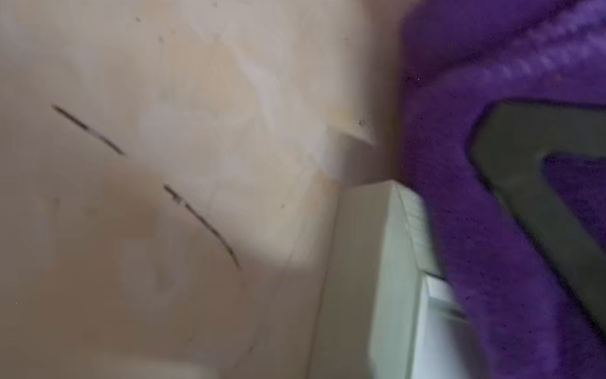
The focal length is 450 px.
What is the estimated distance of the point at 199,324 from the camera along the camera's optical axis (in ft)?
0.32

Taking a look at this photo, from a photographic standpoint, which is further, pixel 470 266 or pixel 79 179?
pixel 470 266

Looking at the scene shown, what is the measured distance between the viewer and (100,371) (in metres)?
0.09

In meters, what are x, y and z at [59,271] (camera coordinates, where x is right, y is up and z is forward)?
(-0.041, -0.013, 0.083)

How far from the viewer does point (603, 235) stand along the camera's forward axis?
0.10 metres

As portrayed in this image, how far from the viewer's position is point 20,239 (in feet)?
0.26

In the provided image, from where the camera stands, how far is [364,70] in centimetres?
12.6

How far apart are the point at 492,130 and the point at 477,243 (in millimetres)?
26

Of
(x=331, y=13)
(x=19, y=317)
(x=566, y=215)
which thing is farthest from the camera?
(x=331, y=13)

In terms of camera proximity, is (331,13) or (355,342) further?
(331,13)

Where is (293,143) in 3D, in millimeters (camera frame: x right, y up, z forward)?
(-2, 11, 110)

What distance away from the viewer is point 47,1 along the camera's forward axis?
0.08 metres

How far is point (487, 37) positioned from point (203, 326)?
0.09 m

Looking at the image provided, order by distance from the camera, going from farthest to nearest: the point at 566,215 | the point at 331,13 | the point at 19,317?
the point at 331,13
the point at 566,215
the point at 19,317

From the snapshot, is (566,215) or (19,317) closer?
(19,317)

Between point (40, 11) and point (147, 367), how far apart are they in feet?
0.21

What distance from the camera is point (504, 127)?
0.10 meters

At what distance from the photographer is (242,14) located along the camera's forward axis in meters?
0.11

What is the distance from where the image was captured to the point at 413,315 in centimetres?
11.3

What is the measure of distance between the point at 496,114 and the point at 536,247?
0.104 ft

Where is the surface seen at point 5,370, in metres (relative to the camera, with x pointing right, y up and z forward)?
(-0.047, -0.027, 0.078)

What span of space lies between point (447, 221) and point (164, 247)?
66 millimetres
